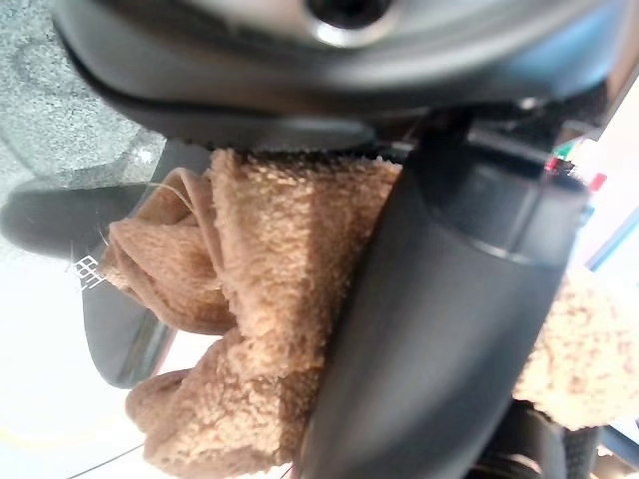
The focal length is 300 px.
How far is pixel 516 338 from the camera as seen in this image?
0.208ft

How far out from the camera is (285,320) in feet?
0.26

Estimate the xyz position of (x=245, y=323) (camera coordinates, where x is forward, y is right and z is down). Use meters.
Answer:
(0.078, -0.023, 0.019)

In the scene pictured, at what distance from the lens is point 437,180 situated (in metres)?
0.06

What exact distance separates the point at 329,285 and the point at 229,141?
43 millimetres

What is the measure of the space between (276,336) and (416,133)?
0.06 metres

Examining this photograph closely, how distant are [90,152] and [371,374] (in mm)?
589

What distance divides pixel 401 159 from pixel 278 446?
0.08 meters

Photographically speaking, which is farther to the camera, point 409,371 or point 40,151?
point 40,151

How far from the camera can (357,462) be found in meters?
0.08

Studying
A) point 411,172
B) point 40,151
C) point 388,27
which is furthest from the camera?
point 40,151

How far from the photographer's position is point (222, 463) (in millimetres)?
78

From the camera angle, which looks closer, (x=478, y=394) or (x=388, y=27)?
(x=388, y=27)

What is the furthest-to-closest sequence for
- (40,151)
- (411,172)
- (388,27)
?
1. (40,151)
2. (411,172)
3. (388,27)

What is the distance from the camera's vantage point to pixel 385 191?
7.9cm

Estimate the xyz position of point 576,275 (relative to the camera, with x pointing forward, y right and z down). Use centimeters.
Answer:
(8.0, 6.4, 0.7)

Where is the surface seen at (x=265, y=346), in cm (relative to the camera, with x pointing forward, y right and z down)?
(7.9, -1.8, 2.5)

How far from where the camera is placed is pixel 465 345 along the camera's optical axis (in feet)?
0.21

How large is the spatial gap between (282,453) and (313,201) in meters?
0.07

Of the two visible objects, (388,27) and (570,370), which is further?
(570,370)

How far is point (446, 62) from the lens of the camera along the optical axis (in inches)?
1.84

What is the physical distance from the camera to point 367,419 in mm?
75

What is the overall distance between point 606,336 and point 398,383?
0.180 feet
